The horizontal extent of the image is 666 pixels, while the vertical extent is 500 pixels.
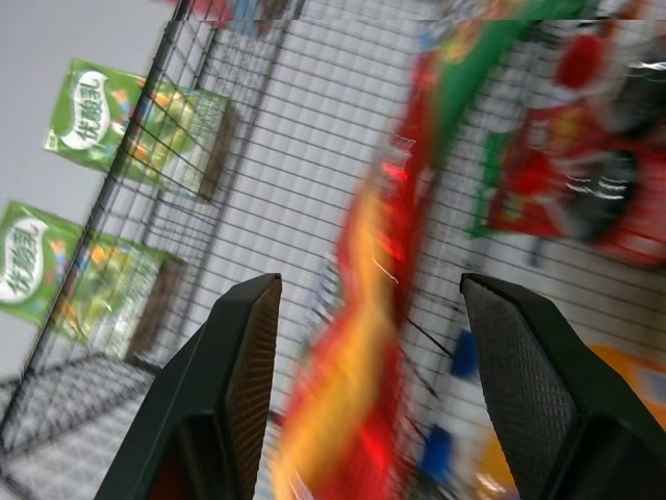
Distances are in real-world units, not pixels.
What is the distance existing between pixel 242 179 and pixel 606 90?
0.261 metres

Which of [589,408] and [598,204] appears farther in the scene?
[598,204]

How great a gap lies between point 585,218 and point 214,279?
0.272 metres

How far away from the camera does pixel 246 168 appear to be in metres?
0.349

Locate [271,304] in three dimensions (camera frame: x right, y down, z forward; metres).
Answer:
(-0.014, 0.012, 0.095)

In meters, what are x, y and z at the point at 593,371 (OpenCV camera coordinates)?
(0.042, 0.019, 0.065)

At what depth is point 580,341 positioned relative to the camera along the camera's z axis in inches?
2.80

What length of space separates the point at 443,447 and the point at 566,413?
0.216 metres

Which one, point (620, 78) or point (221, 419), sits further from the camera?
point (620, 78)

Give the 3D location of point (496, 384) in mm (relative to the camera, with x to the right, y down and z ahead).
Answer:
(35, 29, 88)

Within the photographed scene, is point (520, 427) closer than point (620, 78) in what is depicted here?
Yes

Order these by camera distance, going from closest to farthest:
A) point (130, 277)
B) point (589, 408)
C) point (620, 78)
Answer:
point (589, 408)
point (620, 78)
point (130, 277)

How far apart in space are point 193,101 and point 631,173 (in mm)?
286

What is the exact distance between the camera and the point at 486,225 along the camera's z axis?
307mm

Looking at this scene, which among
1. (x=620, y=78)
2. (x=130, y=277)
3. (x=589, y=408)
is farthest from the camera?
(x=130, y=277)

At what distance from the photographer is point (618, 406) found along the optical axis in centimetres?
6.0

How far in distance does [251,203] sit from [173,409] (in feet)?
0.975

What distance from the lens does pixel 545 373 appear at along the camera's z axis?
6.7cm

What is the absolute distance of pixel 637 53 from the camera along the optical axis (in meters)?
0.221

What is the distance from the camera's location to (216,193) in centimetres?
34.8

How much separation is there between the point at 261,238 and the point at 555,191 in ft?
0.723

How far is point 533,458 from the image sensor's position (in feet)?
0.236

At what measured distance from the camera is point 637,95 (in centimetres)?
22.0
